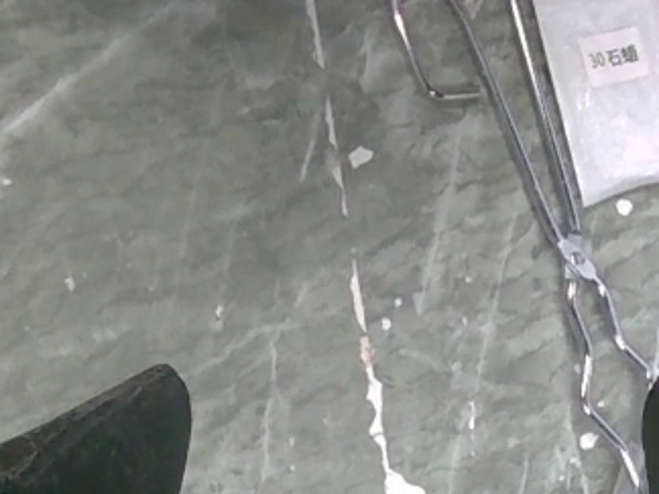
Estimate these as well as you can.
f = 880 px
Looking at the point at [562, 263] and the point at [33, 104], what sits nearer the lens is the point at [33, 104].
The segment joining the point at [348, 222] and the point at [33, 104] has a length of 4.2 inches.
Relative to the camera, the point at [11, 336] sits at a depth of 11.1 inches.
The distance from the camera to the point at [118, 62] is 11.7 inches.
